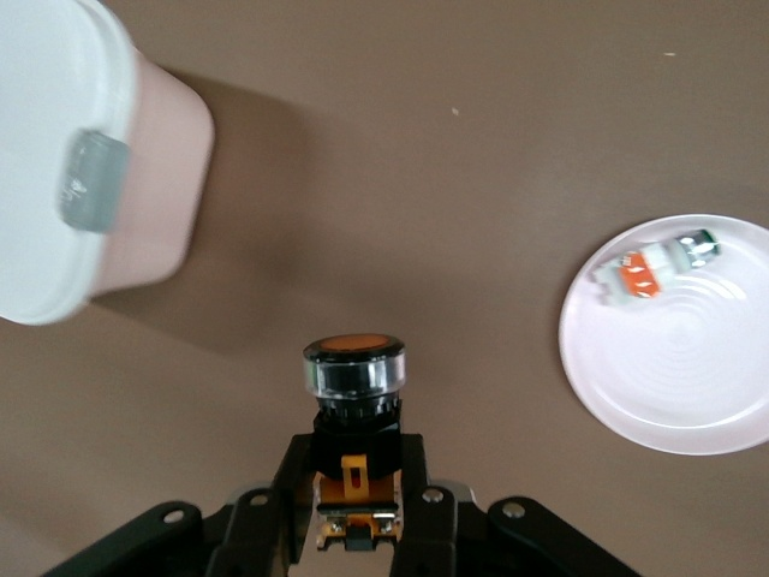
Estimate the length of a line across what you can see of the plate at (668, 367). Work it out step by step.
True size ≈ 18.1 cm
Edge pixels: (664, 218), (664, 450)
Apparent size = 450 - 218 = 232 px
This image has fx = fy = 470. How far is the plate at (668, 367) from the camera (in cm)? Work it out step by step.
Depth = focal length · true size / apparent size = 470 · 18.1 / 232 = 36.7 cm
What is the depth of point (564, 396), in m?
0.392
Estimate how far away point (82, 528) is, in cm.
53.2
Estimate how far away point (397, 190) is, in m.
0.415
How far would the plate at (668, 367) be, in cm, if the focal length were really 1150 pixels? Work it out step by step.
Depth = focal length · true size / apparent size = 1150 · 18.1 / 232 = 89.7 cm
